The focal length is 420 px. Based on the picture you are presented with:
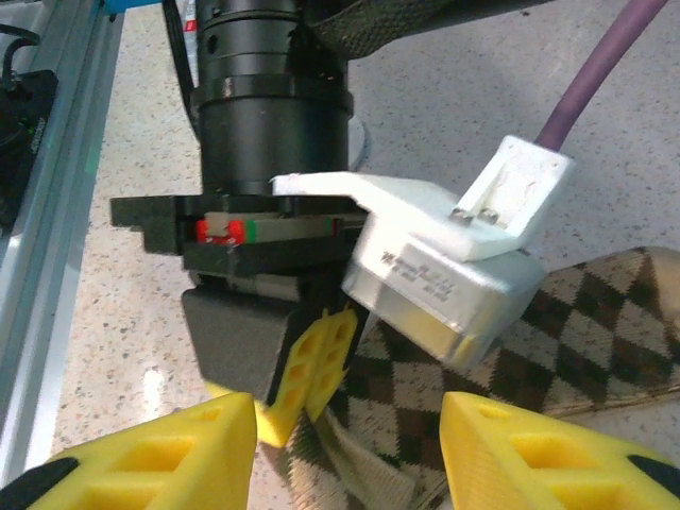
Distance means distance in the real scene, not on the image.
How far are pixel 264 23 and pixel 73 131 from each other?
32.0 cm

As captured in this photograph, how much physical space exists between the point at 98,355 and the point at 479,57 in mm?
389

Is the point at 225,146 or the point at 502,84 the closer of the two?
the point at 225,146

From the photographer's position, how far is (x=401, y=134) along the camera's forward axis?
0.33 metres

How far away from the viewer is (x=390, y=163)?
309mm

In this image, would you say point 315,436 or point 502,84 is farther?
point 502,84

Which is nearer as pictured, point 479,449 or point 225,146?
point 479,449

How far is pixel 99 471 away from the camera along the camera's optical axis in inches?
2.37

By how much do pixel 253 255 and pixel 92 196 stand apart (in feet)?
0.86

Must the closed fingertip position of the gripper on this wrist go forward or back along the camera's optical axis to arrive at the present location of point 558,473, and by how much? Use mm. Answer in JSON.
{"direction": "back", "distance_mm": 35}

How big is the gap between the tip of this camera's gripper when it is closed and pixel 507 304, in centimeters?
4.4

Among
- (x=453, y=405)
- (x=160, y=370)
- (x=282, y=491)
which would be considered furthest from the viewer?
(x=160, y=370)

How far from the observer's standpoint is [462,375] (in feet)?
0.67

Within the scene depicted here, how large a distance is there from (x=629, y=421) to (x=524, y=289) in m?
0.15

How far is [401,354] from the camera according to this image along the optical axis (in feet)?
0.69

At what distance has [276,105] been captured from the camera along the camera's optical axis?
0.439 feet

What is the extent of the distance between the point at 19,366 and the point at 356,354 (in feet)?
0.64

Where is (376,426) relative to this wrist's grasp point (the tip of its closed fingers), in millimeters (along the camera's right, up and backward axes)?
(15, -43, -100)

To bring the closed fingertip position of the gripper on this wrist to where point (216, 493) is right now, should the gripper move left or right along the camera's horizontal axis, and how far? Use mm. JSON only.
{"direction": "left", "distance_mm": 22}

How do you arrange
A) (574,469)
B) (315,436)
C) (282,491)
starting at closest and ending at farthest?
(574,469)
(315,436)
(282,491)

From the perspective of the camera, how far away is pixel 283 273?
0.14 meters

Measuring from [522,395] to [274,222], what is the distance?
0.498 feet

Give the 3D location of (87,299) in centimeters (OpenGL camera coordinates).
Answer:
(-15.8, -2.5, -25.6)

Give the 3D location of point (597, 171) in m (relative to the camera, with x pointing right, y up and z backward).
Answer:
(0.180, 0.062, -0.290)

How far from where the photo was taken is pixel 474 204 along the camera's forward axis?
4.52 inches

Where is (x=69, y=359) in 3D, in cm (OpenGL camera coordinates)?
(-15.4, -5.7, -23.3)

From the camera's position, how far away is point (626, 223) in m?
0.26
